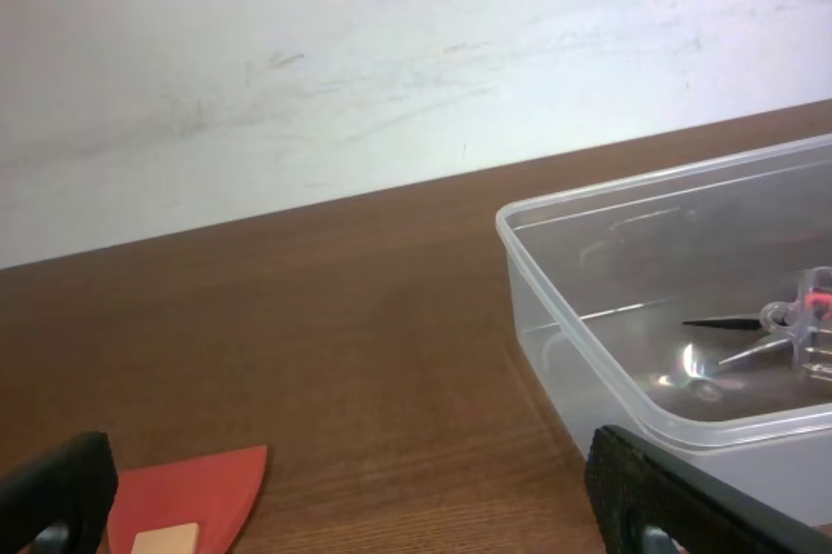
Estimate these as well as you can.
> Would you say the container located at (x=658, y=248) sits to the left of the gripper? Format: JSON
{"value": false}
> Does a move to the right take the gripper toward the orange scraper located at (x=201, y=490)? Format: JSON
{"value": false}
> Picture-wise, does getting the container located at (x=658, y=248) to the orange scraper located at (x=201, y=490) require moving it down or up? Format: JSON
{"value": "down"}
